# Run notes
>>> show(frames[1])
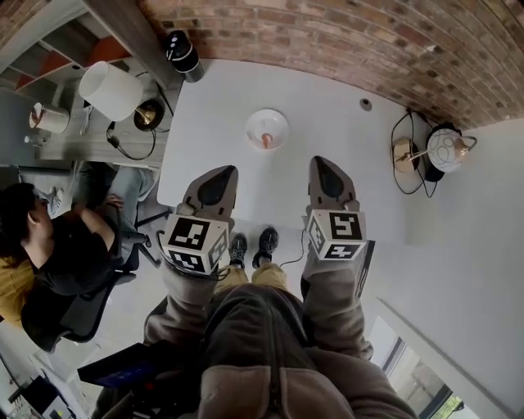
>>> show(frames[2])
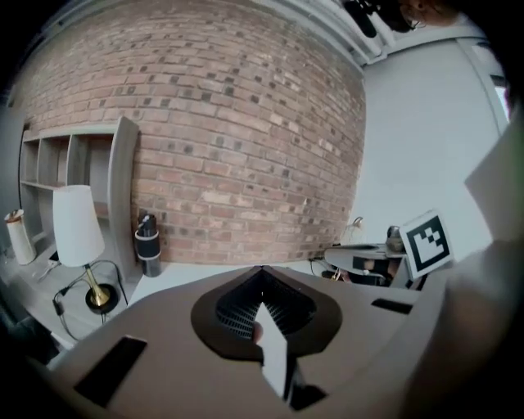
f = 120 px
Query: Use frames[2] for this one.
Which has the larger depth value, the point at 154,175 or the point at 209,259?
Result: point at 209,259
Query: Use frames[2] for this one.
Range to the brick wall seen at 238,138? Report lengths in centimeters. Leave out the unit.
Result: 47.0
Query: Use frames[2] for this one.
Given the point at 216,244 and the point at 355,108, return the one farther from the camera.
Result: point at 355,108
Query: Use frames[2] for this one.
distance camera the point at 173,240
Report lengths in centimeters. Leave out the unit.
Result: 47.2
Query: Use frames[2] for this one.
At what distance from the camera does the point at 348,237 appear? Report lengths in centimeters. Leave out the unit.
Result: 46.9
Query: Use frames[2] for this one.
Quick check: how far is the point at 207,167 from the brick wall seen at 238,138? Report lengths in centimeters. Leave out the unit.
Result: 17.4
